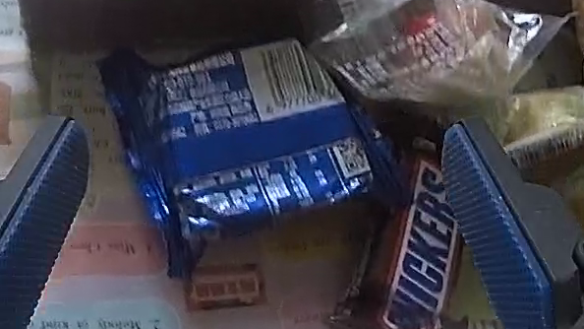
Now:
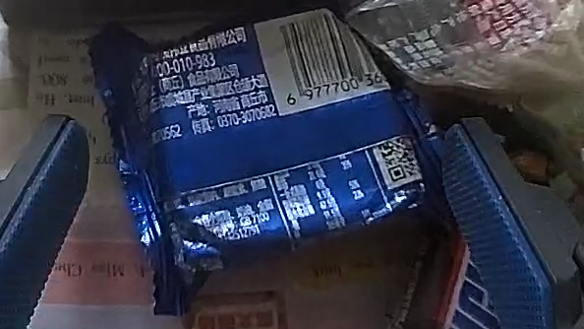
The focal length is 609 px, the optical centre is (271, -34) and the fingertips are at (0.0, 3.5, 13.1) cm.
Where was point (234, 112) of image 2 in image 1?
[226, 118]
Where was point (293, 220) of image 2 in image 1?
[274, 200]
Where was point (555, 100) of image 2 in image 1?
[474, 111]
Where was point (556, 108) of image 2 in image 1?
[475, 117]
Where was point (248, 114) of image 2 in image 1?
[237, 120]
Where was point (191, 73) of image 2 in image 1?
[192, 87]
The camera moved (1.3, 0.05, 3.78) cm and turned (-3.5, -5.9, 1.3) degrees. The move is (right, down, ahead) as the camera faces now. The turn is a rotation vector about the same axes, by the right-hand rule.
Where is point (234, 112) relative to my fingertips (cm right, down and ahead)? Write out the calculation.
Same point in image 1: (226, 118)
Lens distortion: small
Without the rotation = (226, 118) rotated by (3.5, 5.9, -1.3) degrees = (292, 79)
Disparity in x = 292 - 234 = 58 px
Pixels from centre = 292 - 271 = 21 px
Depth = (focal length · move right - pixels from centre · move ahead) / disparity = (609 · 1.3 - 21 · 3.78) / 58 = (791.7 - 79.38) / 58 = 712.32 / 58 = 12.3 cm
Right of the camera = (x - centre x) · depth / focal length = (234 - 271) · 12.3 / 609 = -0.7 cm
Down from the camera = (y - centre y) · depth / focal length = (112 - (-34)) · 12.3 / 609 = 2.9 cm
Offset = (right, down, depth) - fingertips = (-0.7, 2.9, 12.3) - (0.0, 3.5, 13.1) = (-0.7, -0.6, -0.8) cm
Between the fingers? yes
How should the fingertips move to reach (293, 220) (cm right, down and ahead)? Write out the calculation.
Same point in image 1: (274, 200)
Lens distortion: large, but it mostly cancels out here
Without the rotation = (274, 200) rotated by (3.5, 5.9, -1.3) degrees = (341, 159)
Disparity in y = 159 - 220 = -61 px
Pixels from centre = 159 - (-34) = 193 px
Depth = (focal length · move down - pixels from centre · move ahead) / disparity = (609 · 0.05 - 193 · 3.78) / (-61) = (30.45 - 729.54) / (-61) = -699.09 / (-61) = 11.5 cm
Right of the camera ≈ 0.4 cm
Down from the camera ≈ 5.1 cm
Offset = (right, down, depth) - fingertips = (0.4, 5.1, 11.5) - (0.0, 3.5, 13.1) = (0.4, 1.6, -1.6) cm
Between the fingers? maybe
